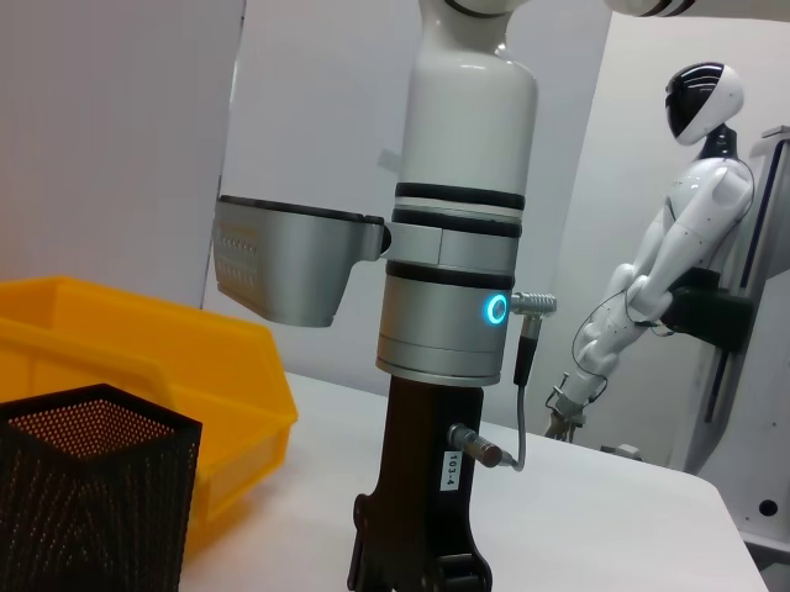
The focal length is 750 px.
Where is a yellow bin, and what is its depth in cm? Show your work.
Pixel: (199, 385)
Edge pixels: (22, 281), (274, 469)
Size in the image = √((274 − 22)² + (469 − 281)²) = 314 px
Real size ≈ 23.4 cm
Distance from the camera = focal length × real size / size in the image = 750 × 23.4 / 314 = 55.9 cm
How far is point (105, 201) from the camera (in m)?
0.69
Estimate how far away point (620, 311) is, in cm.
198.7
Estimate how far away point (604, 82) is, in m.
2.50
